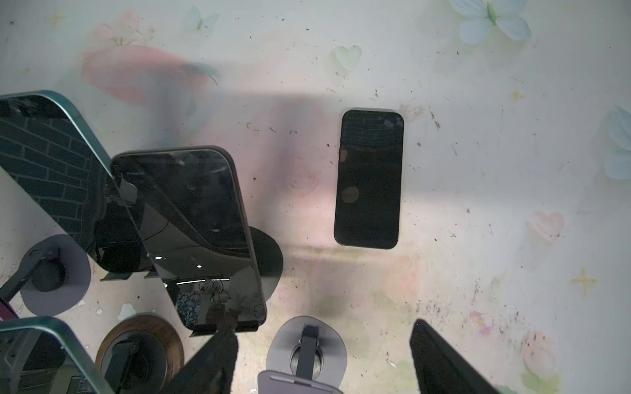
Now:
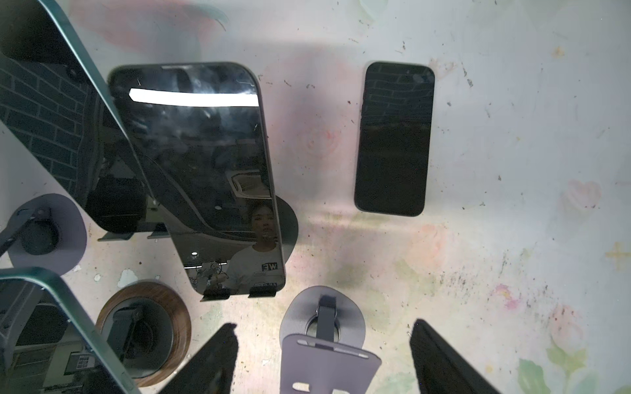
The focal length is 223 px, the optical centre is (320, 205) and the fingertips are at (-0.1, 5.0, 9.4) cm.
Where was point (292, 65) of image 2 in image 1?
[276, 114]
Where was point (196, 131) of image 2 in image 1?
[182, 199]
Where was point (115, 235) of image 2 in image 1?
[115, 275]
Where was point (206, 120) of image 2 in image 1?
[190, 191]
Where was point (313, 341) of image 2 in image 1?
[290, 378]
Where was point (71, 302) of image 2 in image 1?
[75, 345]
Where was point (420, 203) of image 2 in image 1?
[395, 236]
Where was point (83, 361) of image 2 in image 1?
[83, 385]
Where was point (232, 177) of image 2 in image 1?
[216, 229]
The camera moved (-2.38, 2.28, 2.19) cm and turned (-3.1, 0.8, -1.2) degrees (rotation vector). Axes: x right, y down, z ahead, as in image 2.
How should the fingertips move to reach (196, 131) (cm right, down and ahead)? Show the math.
Match in image 1: (182, 199)
Lens distortion: small, but non-square pixels can throw off triangulation
Depth by eye ≈ 11.5 cm
Right of the camera ≈ -6.5 cm
Down from the camera ≈ -3.6 cm
Offset = (right, down, depth) − fingertips = (-6.5, -3.6, 11.5) − (-0.1, 5.0, 9.4) = (-6.4, -8.6, 2.1) cm
Would the fingertips close on that exact spot? no
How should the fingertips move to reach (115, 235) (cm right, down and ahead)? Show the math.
Match in image 1: (115, 275)
Lens distortion: small, but non-square pixels can throw off triangulation
Depth by eye ≈ 18.9 cm
Right of the camera ≈ -17.5 cm
Down from the camera ≈ 2.4 cm
Offset = (right, down, depth) − fingertips = (-17.5, 2.4, 18.9) − (-0.1, 5.0, 9.4) = (-17.4, -2.6, 9.5) cm
Would the fingertips close on that exact spot? no
